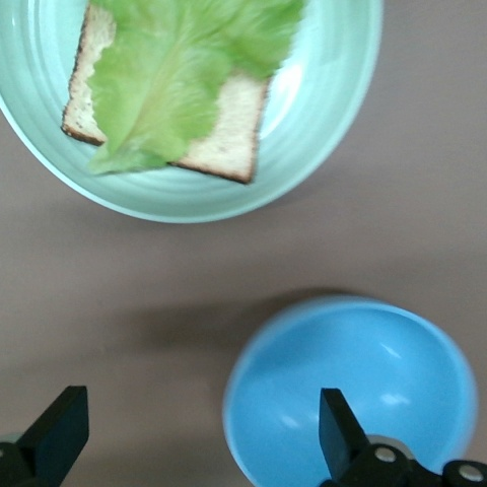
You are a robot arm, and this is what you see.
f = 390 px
### If the gripper moves 40 millimeters in the direction it points, is it still short of the green plate at (25, 38), or not? Answer in JSON.
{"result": true}

### Tell me whether the jaws would still fall short of the blue bowl at (402, 374) once pushed 200 millimeters along their axis. Answer in JSON.
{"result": false}

### From the wrist cam's point of view, where is the green plate at (25, 38) relative to the gripper's aim, horizontally and vertically in millimetres? Roughly is fine. Answer in JSON. Use signs: + is right and down.
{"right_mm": -98, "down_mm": -169}

### So is the blue bowl at (402, 374) left of the fingers, or right of them? Answer in JSON.
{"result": "right"}

